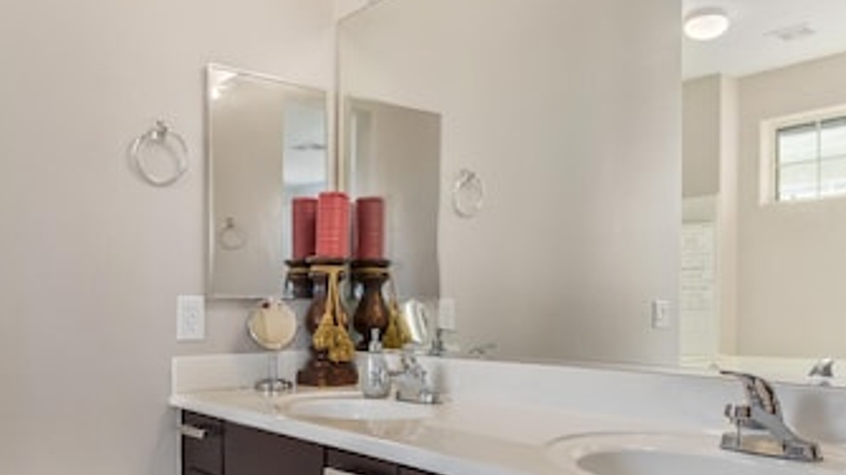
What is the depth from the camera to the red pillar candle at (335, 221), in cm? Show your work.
Opposite edges: (334, 190), (332, 259)
Real size across the view ≈ 19.5 cm
Size in the image = √((334 - 332)² + (259 - 190)²) = 69 px
Focal length ≈ 730 px
Depth = focal length × real size / size in the image = 730 × 19.5 / 69 = 206.3 cm
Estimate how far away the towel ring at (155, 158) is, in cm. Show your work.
Opposite edges: (140, 132), (180, 180)
Real size across the view ≈ 16.0 cm
Size in the image = √((180 - 140)² + (180 - 132)²) = 62 px
Depth = focal length × real size / size in the image = 730 × 16.0 / 62 = 188.4 cm
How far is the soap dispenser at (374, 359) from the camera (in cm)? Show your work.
Opposite edges: (372, 329), (382, 398)
Real size across the view ≈ 17.7 cm
Size in the image = √((382 - 372)² + (398 - 329)²) = 70 px
Depth = focal length × real size / size in the image = 730 × 17.7 / 70 = 184.6 cm
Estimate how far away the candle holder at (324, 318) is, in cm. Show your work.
Opposite edges: (326, 264), (326, 388)
Real size across the view ≈ 34.7 cm
Size in the image = 388 - 264 = 124 px
Depth = focal length × real size / size in the image = 730 × 34.7 / 124 = 204.3 cm
